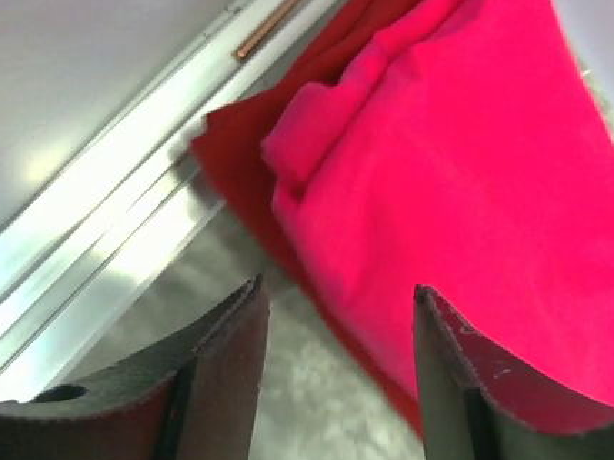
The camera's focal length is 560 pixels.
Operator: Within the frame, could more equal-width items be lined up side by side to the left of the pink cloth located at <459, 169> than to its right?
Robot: yes
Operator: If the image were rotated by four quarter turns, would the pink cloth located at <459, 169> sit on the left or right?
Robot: right
